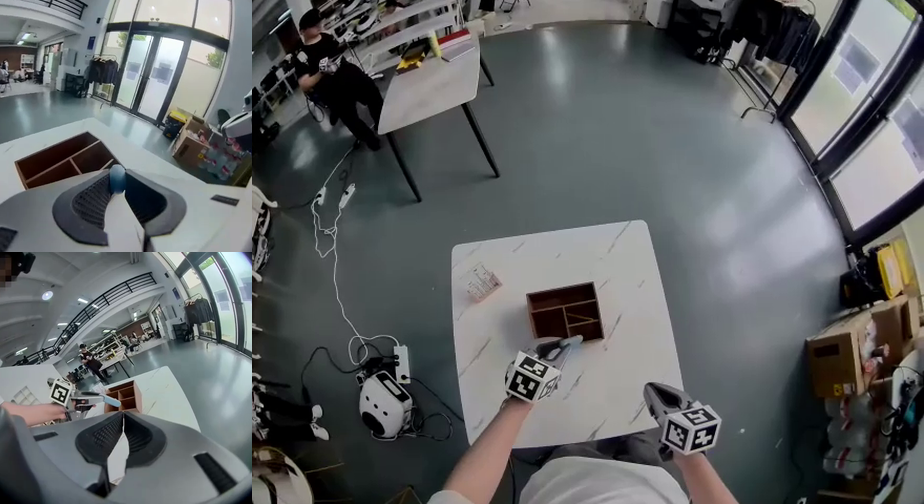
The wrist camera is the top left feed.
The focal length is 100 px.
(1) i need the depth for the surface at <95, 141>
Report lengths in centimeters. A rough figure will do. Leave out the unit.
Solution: 26
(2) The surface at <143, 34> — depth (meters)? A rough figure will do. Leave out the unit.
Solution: 2.13
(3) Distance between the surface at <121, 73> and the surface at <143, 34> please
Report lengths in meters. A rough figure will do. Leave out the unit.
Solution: 1.29
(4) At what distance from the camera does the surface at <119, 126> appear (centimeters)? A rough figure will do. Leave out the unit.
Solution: 222
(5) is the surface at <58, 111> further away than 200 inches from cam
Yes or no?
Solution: No.
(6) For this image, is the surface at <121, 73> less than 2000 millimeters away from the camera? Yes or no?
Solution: No.
